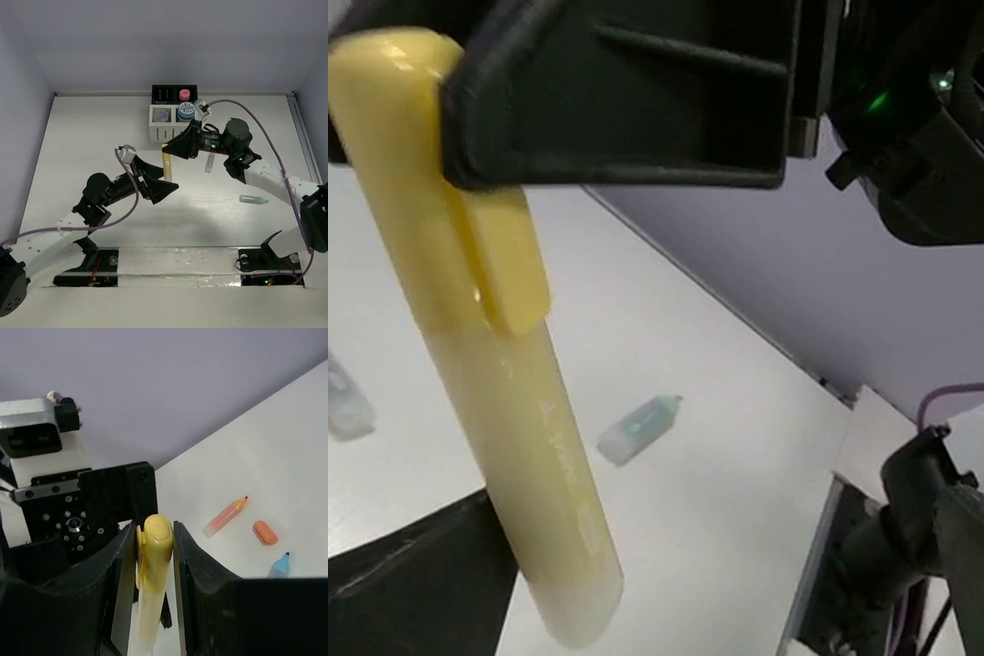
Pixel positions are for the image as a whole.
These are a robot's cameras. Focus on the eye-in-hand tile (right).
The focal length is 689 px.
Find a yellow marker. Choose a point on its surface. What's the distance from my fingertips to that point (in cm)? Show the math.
Where the fingertips would meet: at (730, 498), depth ≈ 14.9 cm
Yellow marker: at (515, 434), depth ≈ 12.0 cm
Forward = object depth − fingertip depth = 12.0 − 14.9 = -2.9 cm
Right of the fingertips ≈ -3.7 cm
Down from the fingertips ≈ -1.4 cm
Total distance = √(forward² + right² + down²) = √((-2.9)² + (-3.7)² + (-1.4)²) = 4.9 cm
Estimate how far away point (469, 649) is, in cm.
12.2
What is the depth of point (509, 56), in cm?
9.3
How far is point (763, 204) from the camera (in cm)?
74.0
